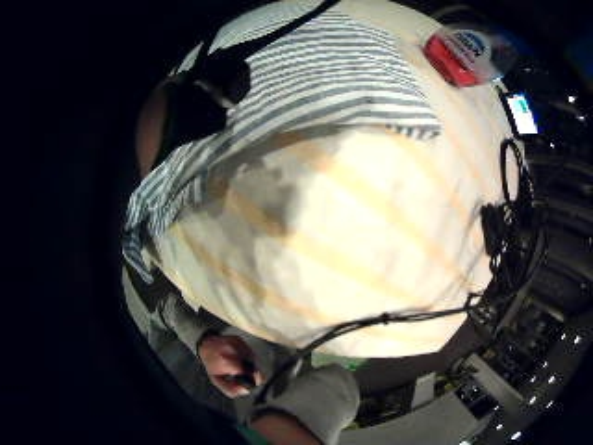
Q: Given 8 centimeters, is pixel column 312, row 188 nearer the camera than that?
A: nope
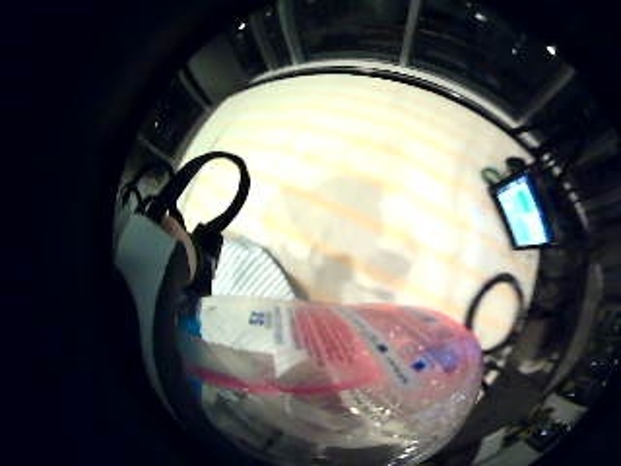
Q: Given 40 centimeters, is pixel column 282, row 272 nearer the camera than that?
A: yep
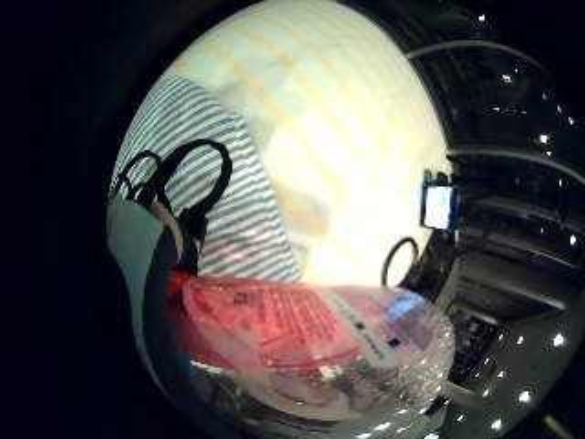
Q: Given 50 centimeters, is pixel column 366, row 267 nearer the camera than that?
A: yep
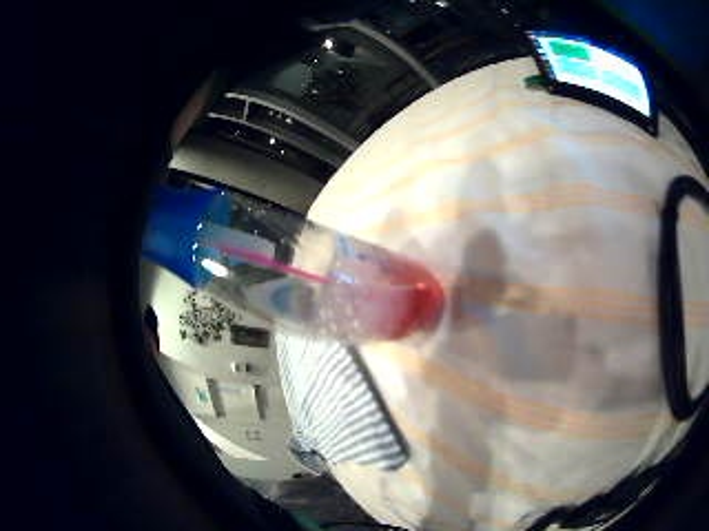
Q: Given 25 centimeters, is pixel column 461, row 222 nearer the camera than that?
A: yep
